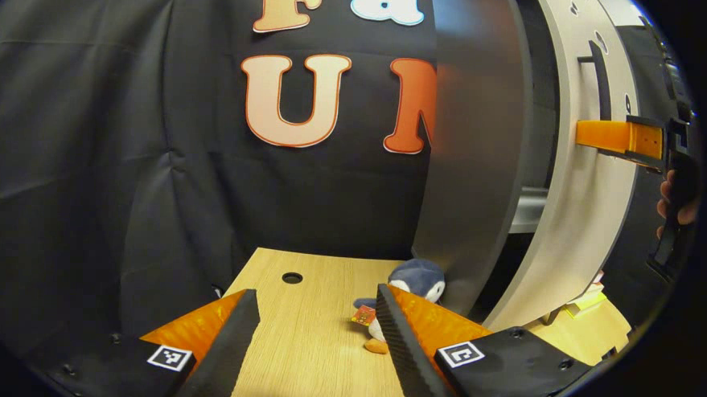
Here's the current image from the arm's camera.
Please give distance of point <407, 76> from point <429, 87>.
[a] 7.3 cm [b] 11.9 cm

[a]

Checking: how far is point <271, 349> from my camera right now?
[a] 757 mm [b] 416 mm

[b]

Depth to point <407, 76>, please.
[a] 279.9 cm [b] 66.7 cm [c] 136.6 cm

[b]

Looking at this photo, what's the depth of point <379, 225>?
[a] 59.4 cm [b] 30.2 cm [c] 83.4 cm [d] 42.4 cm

[c]

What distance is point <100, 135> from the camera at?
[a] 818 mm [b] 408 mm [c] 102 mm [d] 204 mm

[b]

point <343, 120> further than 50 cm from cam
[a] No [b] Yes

[b]

